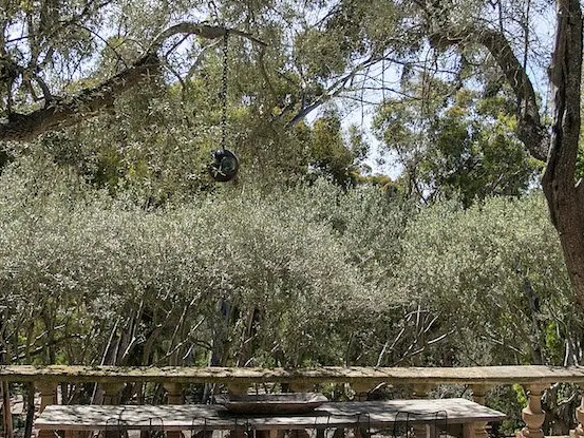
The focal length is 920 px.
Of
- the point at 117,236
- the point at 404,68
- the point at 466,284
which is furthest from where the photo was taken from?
the point at 466,284

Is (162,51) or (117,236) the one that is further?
(117,236)

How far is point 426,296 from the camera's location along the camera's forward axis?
49.0 feet

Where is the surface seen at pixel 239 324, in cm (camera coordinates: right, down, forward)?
(-79, 156, 1364)

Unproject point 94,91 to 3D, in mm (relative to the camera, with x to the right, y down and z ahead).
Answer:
(-1521, -983, 7017)

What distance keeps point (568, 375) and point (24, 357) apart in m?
7.91

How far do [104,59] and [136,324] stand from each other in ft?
20.2

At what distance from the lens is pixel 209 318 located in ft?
44.5

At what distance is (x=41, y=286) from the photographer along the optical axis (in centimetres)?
1115

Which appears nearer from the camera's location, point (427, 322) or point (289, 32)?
point (289, 32)

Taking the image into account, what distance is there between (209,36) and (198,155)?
63.3 inches

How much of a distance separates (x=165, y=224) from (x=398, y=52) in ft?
14.6

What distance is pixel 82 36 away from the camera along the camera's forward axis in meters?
7.65

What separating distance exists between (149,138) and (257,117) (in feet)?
7.04

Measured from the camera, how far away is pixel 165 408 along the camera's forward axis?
792 cm

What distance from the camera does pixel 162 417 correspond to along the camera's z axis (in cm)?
737

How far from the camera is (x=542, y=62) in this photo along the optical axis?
816cm

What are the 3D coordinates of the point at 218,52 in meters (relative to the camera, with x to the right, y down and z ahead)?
(-0.84, -1.88, 10.34)

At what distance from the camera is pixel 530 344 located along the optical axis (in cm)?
1584

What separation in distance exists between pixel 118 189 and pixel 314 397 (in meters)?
6.86

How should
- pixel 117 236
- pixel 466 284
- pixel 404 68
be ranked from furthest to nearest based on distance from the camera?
pixel 466 284
pixel 117 236
pixel 404 68

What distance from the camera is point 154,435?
290 inches
